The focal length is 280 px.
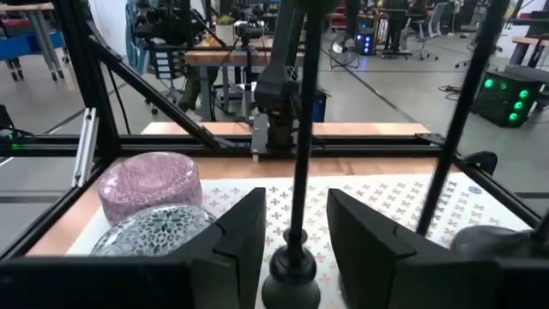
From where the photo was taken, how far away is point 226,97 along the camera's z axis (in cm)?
286.3

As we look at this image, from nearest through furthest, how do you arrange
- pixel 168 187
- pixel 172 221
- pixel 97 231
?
pixel 172 221 < pixel 168 187 < pixel 97 231

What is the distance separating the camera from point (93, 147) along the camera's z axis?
527 mm

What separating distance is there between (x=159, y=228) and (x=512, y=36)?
451.6 centimetres

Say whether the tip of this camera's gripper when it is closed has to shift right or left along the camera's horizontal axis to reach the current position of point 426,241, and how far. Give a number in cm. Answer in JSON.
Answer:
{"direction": "right", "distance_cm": 2.6}

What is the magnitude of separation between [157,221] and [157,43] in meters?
1.913

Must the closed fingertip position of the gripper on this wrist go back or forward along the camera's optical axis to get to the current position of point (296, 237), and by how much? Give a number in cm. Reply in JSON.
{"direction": "forward", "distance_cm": 2.0}

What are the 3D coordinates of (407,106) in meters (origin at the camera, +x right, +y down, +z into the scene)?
(1.596, -0.557, 3.299)

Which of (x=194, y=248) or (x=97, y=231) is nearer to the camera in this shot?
(x=194, y=248)

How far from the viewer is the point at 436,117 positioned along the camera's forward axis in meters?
3.016

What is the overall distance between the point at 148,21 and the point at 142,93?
1415 mm

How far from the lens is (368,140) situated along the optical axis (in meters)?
0.637

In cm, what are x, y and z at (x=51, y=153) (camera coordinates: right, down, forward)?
(-46.7, 0.1, 57.9)

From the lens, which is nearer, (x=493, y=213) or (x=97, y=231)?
(x=493, y=213)

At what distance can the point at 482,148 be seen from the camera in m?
2.449

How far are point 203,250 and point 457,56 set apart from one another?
6146mm

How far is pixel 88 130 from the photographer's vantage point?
1.713ft

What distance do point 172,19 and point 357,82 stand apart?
3.037m

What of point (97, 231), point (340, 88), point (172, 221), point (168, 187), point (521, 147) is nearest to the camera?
point (172, 221)

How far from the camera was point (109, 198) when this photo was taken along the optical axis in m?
0.161

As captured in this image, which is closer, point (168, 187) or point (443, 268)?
point (443, 268)

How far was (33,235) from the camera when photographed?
1.263 feet

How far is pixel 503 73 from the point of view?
287.0 cm

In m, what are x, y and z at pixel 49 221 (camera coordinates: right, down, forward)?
(-0.335, 0.103, 0.412)

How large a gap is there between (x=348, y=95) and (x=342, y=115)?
711mm

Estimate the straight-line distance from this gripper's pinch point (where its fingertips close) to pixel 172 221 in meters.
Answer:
0.073

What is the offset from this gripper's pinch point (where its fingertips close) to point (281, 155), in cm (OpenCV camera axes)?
(0.6, -1.3, 46.4)
